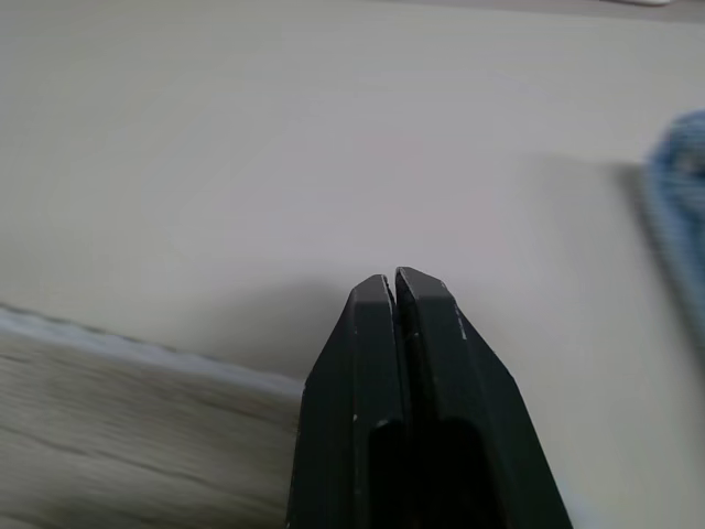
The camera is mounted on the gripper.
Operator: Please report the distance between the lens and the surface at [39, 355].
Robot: 101 mm.
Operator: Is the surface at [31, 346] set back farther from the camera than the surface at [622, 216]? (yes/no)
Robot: No.
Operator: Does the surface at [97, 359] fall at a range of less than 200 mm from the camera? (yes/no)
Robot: Yes.
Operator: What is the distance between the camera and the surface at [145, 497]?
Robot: 83 mm.
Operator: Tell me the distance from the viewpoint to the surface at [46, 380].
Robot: 97 mm.
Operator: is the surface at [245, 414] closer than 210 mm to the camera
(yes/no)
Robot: Yes.
